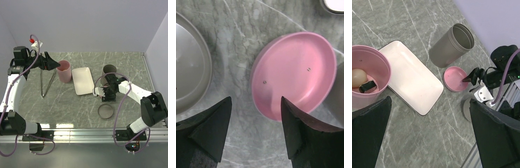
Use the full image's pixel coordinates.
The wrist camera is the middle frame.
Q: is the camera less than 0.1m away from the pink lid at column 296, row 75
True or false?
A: false
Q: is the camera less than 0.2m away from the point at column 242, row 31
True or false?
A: true
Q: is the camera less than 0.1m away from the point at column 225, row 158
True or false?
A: false
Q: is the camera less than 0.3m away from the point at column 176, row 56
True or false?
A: true
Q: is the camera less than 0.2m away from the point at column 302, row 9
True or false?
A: true
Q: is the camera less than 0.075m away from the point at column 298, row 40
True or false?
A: false
